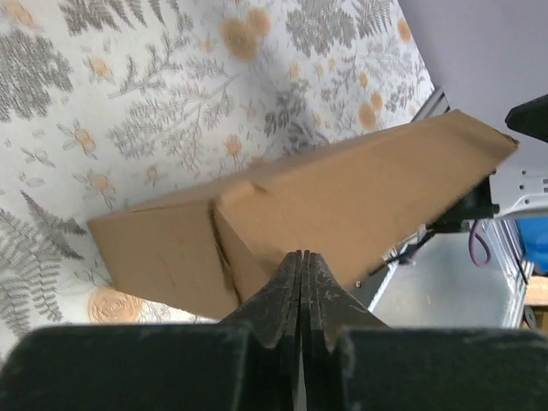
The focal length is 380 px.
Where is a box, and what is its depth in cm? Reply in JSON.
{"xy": [334, 202], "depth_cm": 18.1}
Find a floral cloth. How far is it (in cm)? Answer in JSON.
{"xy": [118, 99], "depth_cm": 30.8}
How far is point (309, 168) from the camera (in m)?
0.192
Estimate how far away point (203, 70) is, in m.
0.366
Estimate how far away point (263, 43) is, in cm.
42.2
